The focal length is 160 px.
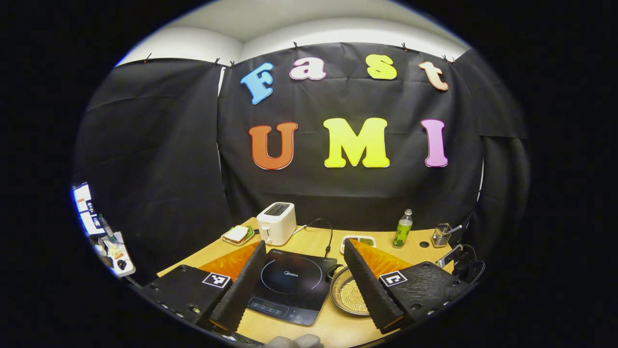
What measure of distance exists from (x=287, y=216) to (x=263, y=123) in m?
0.60

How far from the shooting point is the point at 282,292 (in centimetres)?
30.7

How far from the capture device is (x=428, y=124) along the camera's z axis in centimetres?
58.0

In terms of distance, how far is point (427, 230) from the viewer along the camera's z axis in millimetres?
572

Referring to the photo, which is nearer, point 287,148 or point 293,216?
point 293,216

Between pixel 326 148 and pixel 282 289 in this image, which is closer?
pixel 282 289

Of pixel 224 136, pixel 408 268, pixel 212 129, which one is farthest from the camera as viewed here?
pixel 224 136

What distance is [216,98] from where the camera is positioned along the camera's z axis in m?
0.80

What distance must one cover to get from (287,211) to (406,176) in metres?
0.62

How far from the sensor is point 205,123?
0.77m

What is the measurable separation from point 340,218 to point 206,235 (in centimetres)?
85.1

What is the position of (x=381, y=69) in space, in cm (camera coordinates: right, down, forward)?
(41.3, -68.3, 58.3)

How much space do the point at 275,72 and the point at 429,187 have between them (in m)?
1.18

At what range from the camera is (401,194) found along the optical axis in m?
0.69

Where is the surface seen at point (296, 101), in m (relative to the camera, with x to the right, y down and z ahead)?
(-0.060, -0.469, 0.748)

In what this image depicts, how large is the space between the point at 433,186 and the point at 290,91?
992mm

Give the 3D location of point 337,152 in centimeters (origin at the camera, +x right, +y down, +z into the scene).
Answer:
(14.7, -13.9, 74.8)

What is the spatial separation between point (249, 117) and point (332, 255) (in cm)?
94.6

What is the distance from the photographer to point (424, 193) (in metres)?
0.65

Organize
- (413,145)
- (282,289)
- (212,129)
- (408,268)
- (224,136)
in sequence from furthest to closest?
(224,136)
(212,129)
(413,145)
(282,289)
(408,268)

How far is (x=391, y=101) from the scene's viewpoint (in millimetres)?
618

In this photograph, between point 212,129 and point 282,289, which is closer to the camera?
point 282,289

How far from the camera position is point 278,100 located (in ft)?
2.54
